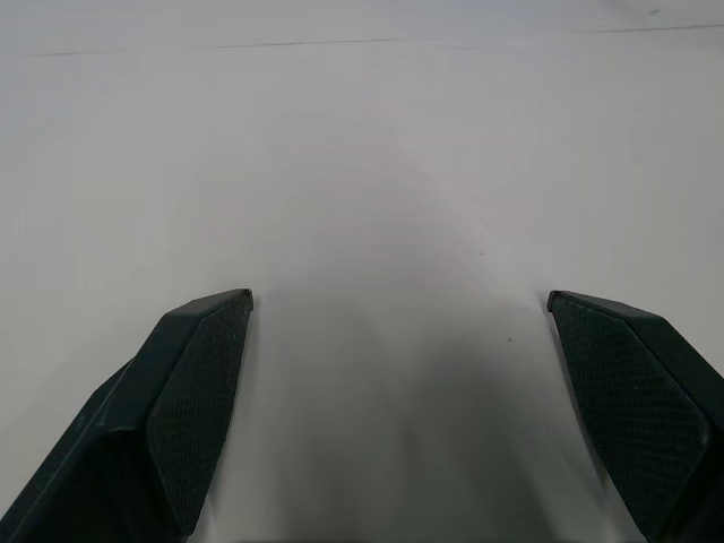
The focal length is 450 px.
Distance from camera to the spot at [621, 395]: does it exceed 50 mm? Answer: yes
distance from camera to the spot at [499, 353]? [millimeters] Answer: Looks like 100 mm.
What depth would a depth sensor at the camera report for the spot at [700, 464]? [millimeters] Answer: It's 56 mm away.
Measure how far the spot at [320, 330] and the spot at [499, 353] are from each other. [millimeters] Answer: They're about 41 mm apart.
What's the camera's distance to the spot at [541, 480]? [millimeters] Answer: That's 83 mm.
